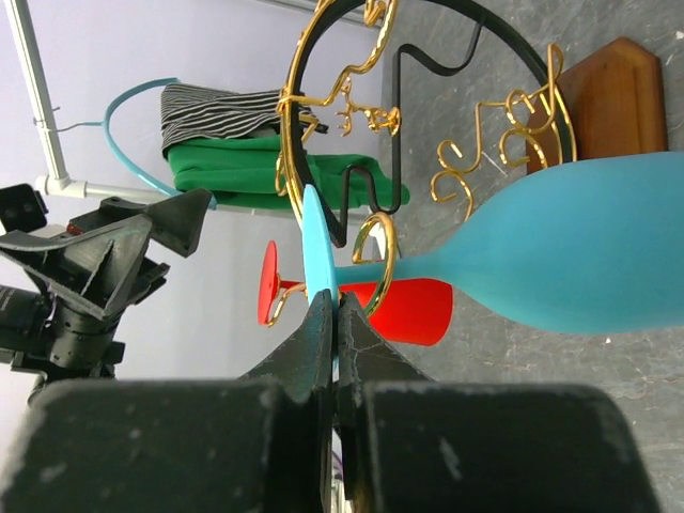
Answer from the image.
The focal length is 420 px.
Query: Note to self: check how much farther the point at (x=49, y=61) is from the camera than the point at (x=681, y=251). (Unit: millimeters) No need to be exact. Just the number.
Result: 594
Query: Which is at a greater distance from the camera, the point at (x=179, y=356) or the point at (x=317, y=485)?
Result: point at (x=179, y=356)
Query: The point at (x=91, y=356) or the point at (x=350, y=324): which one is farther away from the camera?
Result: point at (x=91, y=356)
